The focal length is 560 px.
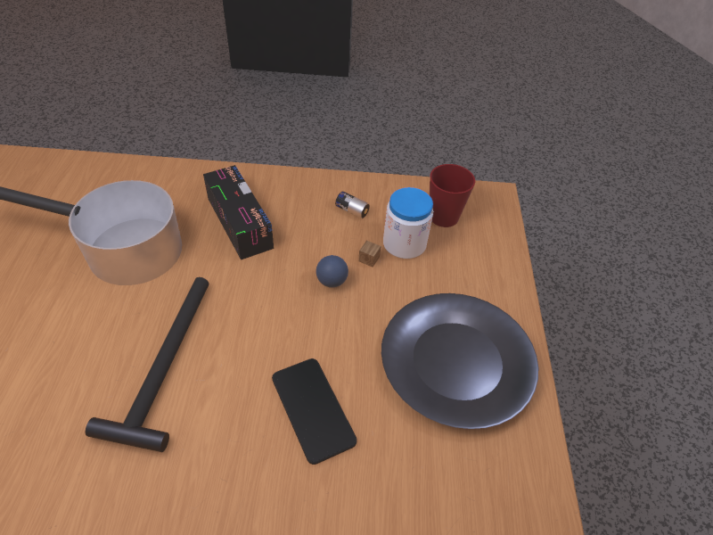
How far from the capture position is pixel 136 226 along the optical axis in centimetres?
106.2

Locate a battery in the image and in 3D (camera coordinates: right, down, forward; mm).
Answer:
[352, 204], at (-8, -123, 1094)

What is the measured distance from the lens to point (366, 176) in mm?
1195

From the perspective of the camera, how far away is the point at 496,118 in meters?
2.44

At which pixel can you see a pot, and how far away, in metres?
(118, 227), 1.057 metres

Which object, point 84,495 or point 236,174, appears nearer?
point 84,495

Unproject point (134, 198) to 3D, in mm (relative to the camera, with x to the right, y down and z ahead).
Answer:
(-412, -128, 1037)

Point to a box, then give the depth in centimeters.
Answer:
[239,212], 101.1 centimeters

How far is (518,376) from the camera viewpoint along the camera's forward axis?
0.88 metres

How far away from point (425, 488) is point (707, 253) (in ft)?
5.50

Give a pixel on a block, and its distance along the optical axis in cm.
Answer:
(369,253), 100.9 cm

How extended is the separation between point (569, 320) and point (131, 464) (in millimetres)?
1372

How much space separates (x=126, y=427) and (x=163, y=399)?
7.1 centimetres

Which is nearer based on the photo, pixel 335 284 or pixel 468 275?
pixel 335 284

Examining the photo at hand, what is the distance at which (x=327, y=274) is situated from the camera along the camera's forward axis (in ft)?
3.12

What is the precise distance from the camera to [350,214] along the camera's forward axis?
3.664ft

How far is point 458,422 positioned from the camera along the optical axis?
0.82 metres

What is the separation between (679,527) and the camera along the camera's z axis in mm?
1343

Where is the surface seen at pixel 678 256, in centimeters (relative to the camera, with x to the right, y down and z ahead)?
(111.6, -3.9, 194.0)

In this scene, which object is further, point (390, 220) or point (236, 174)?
point (236, 174)

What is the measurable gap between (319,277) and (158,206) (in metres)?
0.34
